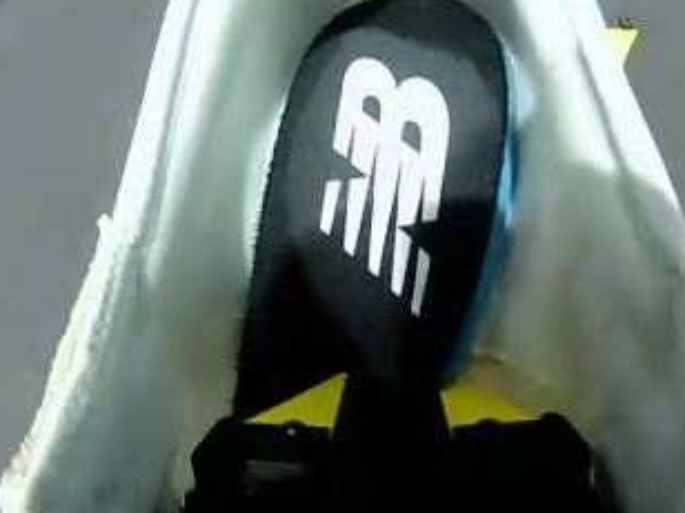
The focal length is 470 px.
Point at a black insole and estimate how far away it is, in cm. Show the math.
Pixel: (392, 141)
Opposite edges: (267, 193), (492, 234)
Size in the image = sqrt((492 - 267)^2 + (234 - 193)^2) = 229 px
Actual size ≈ 5.4 cm
Distance from the camera = focal length * actual size / size in the image = 470 * 5.4 / 229 = 11.1 cm
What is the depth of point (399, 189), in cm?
10.6
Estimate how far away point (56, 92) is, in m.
0.184
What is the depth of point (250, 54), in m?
0.092
